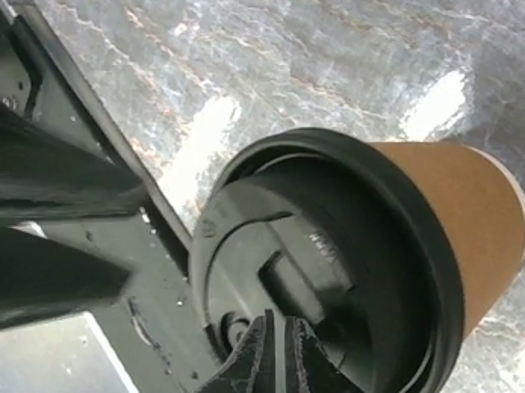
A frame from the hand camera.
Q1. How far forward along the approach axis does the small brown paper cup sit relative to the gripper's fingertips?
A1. about 4.0 centimetres

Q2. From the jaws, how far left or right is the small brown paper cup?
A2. right: 5.7 centimetres

